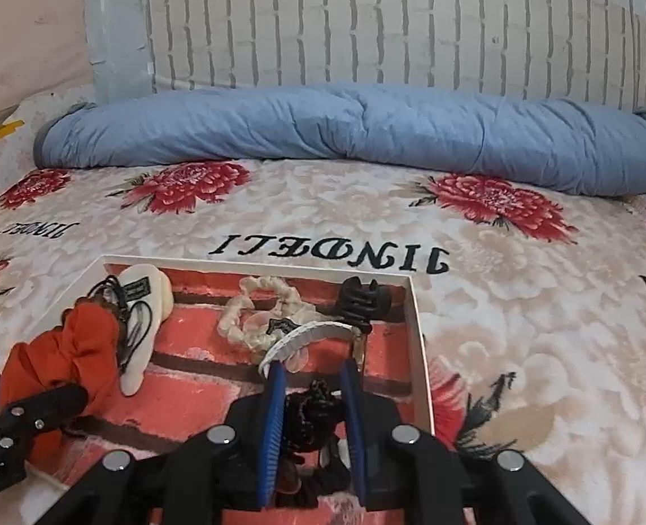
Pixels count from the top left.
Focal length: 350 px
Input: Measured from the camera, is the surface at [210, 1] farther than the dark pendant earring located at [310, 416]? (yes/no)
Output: yes
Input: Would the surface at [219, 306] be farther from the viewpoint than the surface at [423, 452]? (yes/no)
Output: yes
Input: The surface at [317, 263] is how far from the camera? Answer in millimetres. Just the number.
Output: 381
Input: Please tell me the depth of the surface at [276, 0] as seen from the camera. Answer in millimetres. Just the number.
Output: 878
